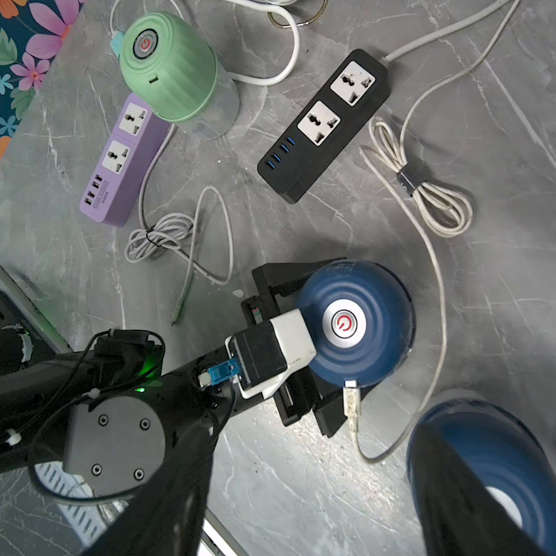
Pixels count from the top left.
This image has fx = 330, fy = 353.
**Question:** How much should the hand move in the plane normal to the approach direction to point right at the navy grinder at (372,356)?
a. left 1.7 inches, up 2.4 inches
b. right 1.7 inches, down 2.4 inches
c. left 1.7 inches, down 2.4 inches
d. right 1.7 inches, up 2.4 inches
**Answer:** b.

